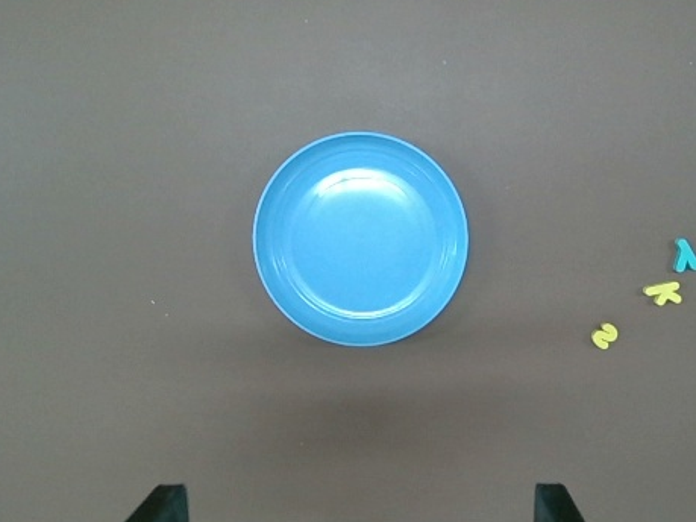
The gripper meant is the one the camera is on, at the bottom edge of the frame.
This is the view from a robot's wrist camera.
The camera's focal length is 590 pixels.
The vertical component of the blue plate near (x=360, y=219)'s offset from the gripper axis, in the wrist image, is 8.1 centimeters up.
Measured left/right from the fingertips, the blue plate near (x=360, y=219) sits 2.8 centimeters left.
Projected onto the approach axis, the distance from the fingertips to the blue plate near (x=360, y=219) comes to 40.0 centimeters.
